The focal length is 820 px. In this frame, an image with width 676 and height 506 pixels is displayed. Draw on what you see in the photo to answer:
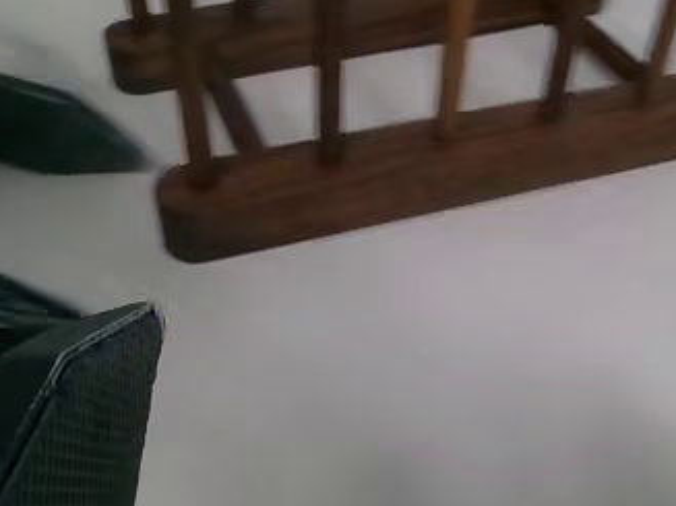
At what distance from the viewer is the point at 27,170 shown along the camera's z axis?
26.8 centimetres

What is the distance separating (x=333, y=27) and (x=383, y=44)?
4.59 inches

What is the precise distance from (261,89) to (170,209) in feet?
0.311

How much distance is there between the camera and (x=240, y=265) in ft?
0.808

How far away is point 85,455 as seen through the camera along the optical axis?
0.077m

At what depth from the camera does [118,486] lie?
0.087m

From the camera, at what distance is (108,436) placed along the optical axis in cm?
8.4

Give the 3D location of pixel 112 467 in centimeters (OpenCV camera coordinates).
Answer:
(-2.3, 2.2, 8.5)

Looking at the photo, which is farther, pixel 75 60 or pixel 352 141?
pixel 75 60

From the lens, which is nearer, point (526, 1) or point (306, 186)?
point (306, 186)

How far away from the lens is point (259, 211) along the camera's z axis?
0.238m

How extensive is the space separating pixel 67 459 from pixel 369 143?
7.38 inches

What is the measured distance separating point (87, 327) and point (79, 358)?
0.011 metres

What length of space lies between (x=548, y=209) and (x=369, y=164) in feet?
0.212

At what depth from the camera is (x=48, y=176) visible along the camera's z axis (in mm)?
271

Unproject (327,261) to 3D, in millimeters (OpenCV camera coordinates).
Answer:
(-3, 3, 248)

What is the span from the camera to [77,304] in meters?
0.223

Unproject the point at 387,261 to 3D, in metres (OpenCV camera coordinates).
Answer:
(0.015, 0.003, 0.248)

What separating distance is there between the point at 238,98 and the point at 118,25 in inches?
2.18

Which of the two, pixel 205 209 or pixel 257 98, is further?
pixel 257 98

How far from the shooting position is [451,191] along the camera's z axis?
10.13 inches
